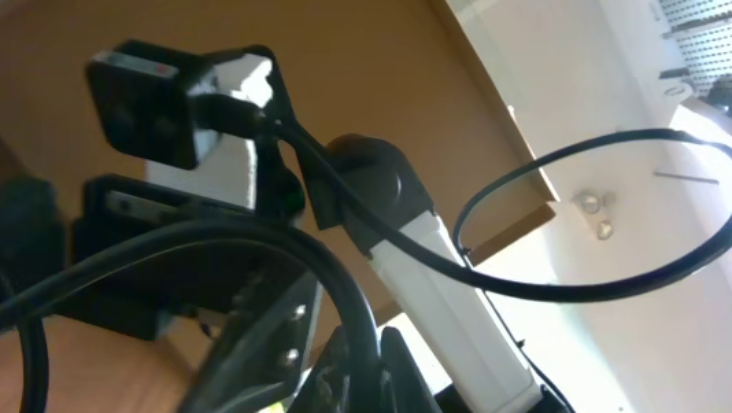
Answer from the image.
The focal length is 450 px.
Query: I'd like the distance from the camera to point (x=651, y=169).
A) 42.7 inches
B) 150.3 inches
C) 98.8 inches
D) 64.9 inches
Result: C)
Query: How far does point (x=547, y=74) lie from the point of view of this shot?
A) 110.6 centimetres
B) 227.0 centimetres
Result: B)
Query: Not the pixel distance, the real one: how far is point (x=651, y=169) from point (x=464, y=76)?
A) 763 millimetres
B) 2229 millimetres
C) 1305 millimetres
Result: B)
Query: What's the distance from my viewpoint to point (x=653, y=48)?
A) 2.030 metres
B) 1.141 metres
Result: A)
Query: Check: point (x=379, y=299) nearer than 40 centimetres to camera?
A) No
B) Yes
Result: A)
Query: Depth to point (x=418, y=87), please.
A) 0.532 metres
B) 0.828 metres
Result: B)
